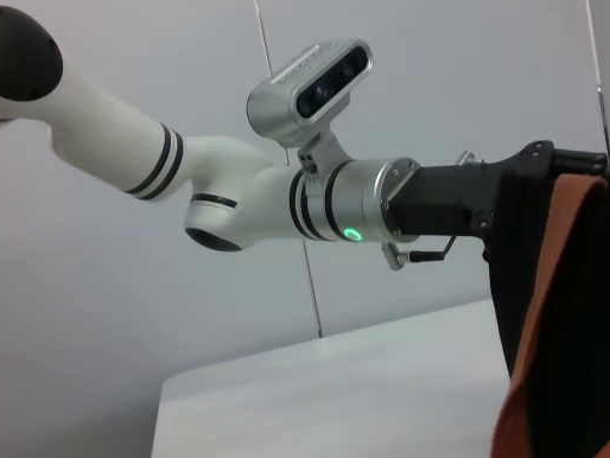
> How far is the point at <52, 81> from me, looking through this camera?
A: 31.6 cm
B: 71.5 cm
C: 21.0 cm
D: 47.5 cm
D
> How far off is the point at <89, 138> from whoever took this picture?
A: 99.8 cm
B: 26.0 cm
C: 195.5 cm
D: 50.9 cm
D
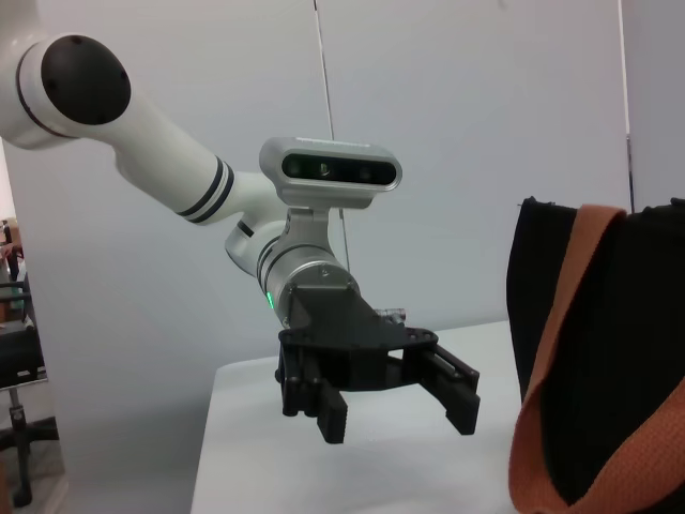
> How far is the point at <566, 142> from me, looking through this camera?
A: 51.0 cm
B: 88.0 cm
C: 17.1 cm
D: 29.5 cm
B
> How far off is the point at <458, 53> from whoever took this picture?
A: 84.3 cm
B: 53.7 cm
A
